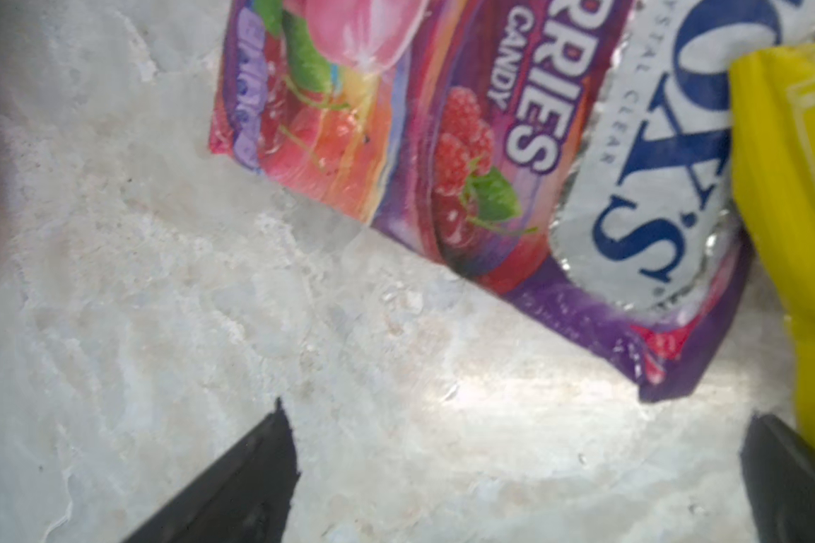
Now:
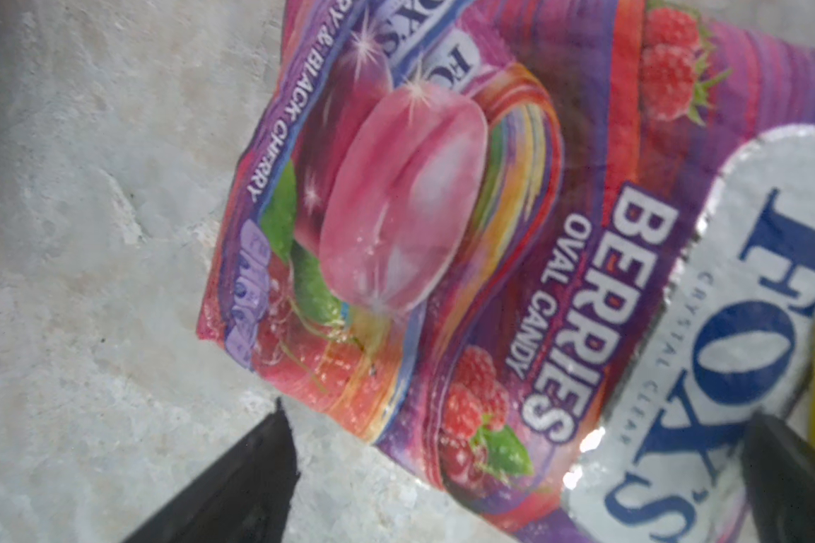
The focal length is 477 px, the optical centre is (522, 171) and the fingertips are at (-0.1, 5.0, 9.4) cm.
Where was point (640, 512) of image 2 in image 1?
[627, 242]
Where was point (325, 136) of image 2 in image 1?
out of view
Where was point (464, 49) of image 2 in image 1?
out of view
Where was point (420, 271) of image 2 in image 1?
[402, 10]
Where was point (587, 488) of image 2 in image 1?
[574, 220]
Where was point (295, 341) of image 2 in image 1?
[292, 120]
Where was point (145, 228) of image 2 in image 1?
[159, 64]
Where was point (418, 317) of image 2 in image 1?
[404, 66]
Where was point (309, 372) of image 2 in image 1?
[306, 151]
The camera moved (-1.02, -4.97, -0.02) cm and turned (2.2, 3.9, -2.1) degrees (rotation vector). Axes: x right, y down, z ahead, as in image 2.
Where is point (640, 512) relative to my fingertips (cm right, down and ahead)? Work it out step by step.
Match in image 1: (627, 242)
Lens distortion: small
With the camera's turn undone = (627, 242) rotated by (-2.2, -3.9, 2.1) degrees = (591, 263)
Shift in y = 263 - 512 = -249 px
Pixels from centre = 263 - 171 = 92 px
Depth = (focal length * move down - pixels from centre * move ahead) / shift = (477 * (-4.97) - 92 * (-0.02)) / (-249) = (-2370.69 - (-1.84)) / (-249) = -2368.85 / (-249) = 9.5 cm
Right of the camera ≈ 2.4 cm
Down from the camera ≈ 6.4 cm
Offset = (right, down, depth) - fingertips = (2.4, 6.4, 9.5) - (-0.1, 5.0, 9.4) = (2.5, 1.4, 0.1) cm
Between the fingers? maybe
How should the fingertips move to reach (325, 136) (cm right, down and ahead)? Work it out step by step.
Match in image 1: out of view, so can't triangulate
Depth by eye ≈ 10.6 cm
Right of the camera = (x - centre x) * depth / focal length = (325 - 522) * 10.6 / 477 = -4.4 cm
Down from the camera = (y - centre y) * depth / focal length = (136 - 171) * 10.6 / 477 = -0.8 cm
Offset = (right, down, depth) - fingertips = (-4.4, -0.8, 10.6) - (-0.1, 5.0, 9.4) = (-4.3, -5.8, 1.2) cm
Between the fingers? no
